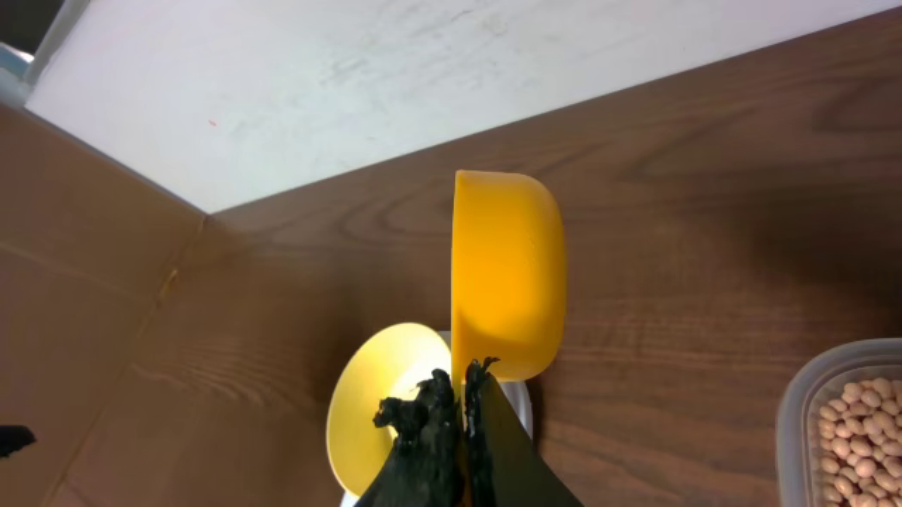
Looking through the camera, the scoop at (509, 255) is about 4 in away.
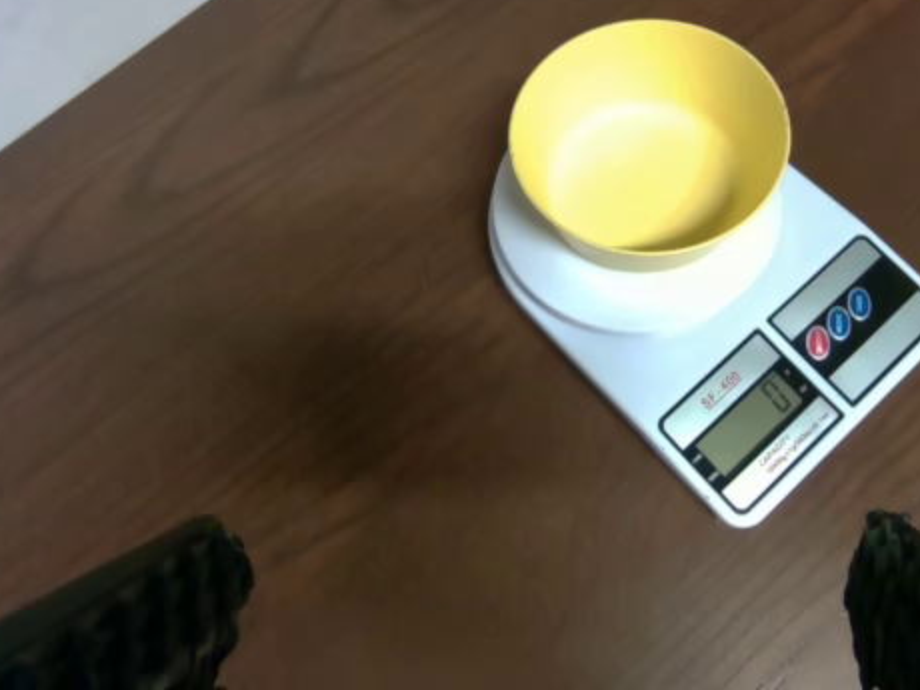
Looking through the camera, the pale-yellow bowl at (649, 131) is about 13 in away.
